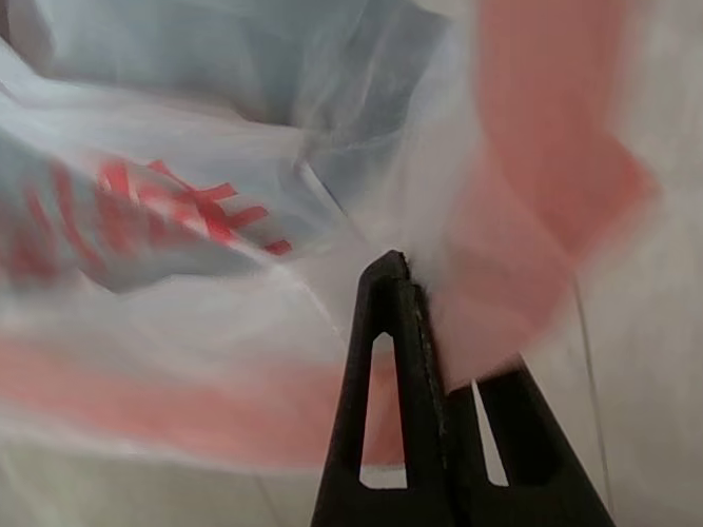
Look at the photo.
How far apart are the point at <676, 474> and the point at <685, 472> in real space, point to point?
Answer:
about 0.7 cm
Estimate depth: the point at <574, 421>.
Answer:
about 50.4 cm
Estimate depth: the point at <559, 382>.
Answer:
about 49.0 cm
